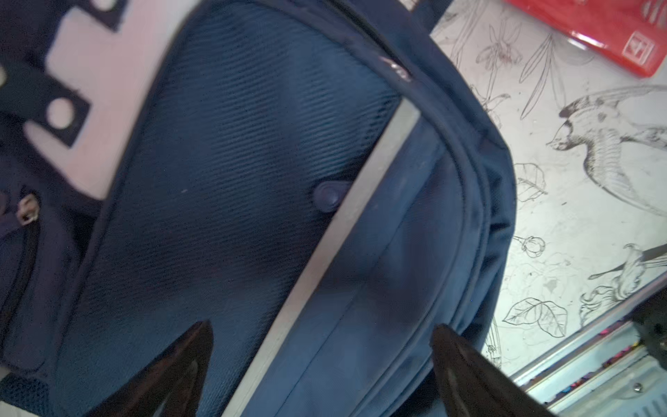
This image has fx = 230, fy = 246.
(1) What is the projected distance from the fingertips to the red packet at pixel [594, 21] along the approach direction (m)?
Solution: Approximately 0.173m.
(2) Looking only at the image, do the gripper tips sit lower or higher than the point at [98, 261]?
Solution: Lower.
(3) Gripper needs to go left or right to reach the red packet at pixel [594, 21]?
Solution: Right.
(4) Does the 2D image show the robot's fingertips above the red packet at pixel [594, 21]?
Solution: No.
